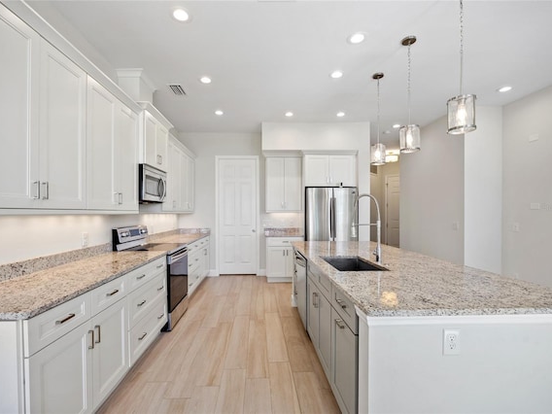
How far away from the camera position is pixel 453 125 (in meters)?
1.82

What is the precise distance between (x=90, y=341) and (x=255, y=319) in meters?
1.93

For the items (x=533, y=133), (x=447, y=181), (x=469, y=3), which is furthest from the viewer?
(x=447, y=181)

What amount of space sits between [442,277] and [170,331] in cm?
266

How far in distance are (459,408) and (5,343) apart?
2.05m

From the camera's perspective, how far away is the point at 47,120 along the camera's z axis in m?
1.43

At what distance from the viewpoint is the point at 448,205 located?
431cm

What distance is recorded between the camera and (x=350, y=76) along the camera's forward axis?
2.91 metres

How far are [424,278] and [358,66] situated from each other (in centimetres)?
230

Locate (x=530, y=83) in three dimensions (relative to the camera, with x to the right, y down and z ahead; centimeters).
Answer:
(320, -157, 320)

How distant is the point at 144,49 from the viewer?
2.30 meters

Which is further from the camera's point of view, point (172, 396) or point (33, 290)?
point (172, 396)

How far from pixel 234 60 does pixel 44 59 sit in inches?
63.3

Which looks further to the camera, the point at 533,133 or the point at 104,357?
the point at 533,133

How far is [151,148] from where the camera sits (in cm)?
279

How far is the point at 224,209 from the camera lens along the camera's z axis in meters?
5.00

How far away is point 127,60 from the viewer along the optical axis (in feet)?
8.14

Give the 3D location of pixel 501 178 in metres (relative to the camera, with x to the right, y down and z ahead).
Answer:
(3.54, -0.45, 3.97)

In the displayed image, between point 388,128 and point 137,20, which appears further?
point 388,128

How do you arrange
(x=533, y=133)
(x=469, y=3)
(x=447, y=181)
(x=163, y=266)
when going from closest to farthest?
(x=469, y=3), (x=163, y=266), (x=533, y=133), (x=447, y=181)

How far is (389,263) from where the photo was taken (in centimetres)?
200

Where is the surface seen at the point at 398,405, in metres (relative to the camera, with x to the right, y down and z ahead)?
(0.56, 0.92, 1.15)

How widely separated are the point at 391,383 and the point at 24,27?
2.66 meters
